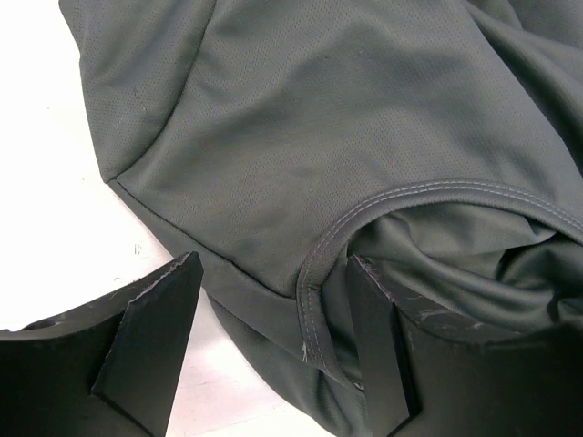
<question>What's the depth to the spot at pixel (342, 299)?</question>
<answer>approx. 0.156 metres</answer>
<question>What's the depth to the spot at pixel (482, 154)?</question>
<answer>approx. 0.146 metres</answer>
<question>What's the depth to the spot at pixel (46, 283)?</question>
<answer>approx. 0.186 metres</answer>
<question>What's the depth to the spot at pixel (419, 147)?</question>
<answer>approx. 0.147 metres</answer>
